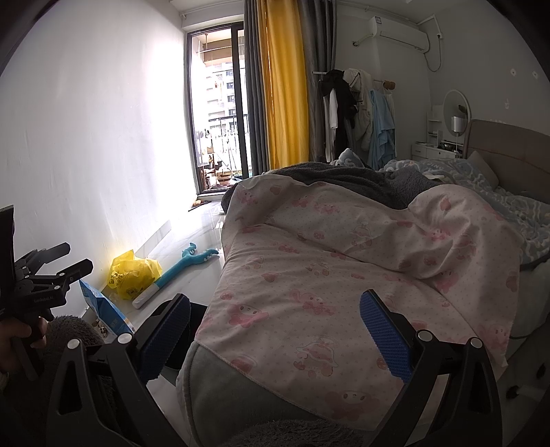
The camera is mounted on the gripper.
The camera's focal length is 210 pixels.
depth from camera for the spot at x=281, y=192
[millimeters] 582 millimeters
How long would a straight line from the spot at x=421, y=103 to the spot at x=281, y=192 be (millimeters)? 2608 millimeters
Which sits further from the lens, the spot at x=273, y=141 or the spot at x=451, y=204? The spot at x=273, y=141
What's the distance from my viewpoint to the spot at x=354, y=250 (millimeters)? 441 millimeters
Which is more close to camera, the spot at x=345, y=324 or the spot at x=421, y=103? The spot at x=345, y=324
